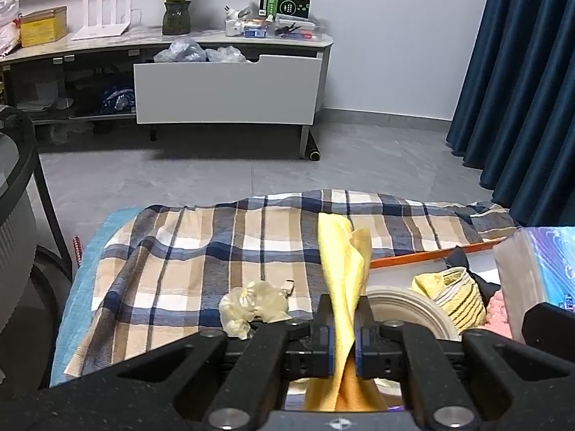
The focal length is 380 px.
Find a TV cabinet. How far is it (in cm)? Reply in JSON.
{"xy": [222, 83], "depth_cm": 109.6}
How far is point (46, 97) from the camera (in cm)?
108.0
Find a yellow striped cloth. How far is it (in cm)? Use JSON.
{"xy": [452, 296], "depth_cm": 33.1}
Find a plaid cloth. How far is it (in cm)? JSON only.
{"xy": [222, 252], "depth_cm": 41.6}
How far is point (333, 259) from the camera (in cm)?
15.1
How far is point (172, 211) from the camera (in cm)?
46.1
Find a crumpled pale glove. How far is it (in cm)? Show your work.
Position in the image: (253, 308)
Opposite edges: (220, 322), (284, 293)
Size in the image = √((284 − 220)² + (322 − 293)²) = 70 px
True size ≈ 6.1 cm
Depth = focal length × true size / size in the image = 380 × 6.1 / 70 = 33.1 cm
